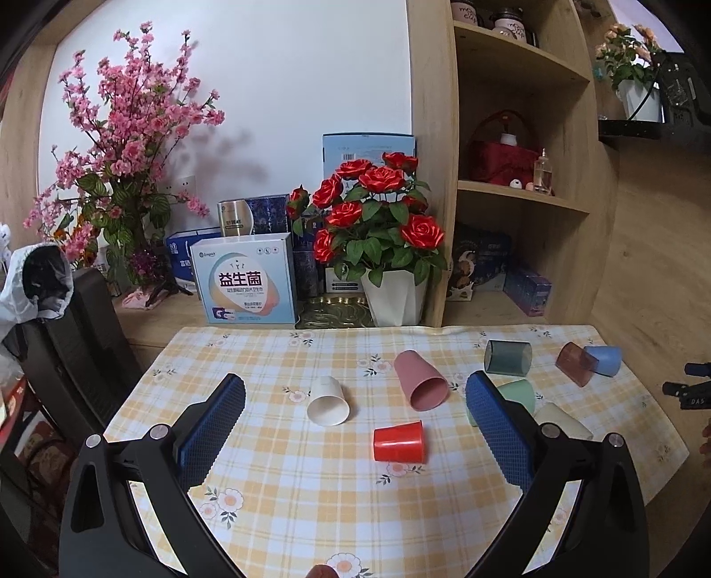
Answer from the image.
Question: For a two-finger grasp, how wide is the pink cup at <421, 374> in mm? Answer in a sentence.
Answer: The pink cup at <421, 374> has a width of 61 millimeters.

